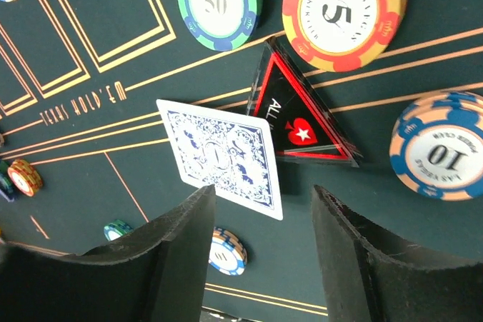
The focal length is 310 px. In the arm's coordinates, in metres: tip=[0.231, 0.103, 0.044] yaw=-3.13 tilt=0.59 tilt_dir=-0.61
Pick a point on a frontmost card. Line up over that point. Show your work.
Frontmost card: at (221, 145)
Spot straight below the gripper: (290, 175)
Gap right in the picture ≈ -0.039 m
Gap up in the picture ≈ 0.014 m
Picture right, in the arm's axes = (cos(yaw), sin(yaw)) = (cos(-3.13), sin(-3.13)) = (-1.000, -0.012)
Picture up, in the arm's axes = (-sin(yaw), cos(yaw)) = (0.012, -1.000)
Move = gap right · picture right + gap up · picture up = -0.039 · (-1.000, -0.012) + 0.014 · (0.012, -1.000) = (0.039, -0.014) m
Target = tip + move = (0.231, 0.103) + (0.039, -0.014) = (0.270, 0.089) m
Distance to move = √(0.039² + (-0.014)²) = 0.041 m
Already lined up (within 0.02 m)? 0.041 ≥ 0.02, so no
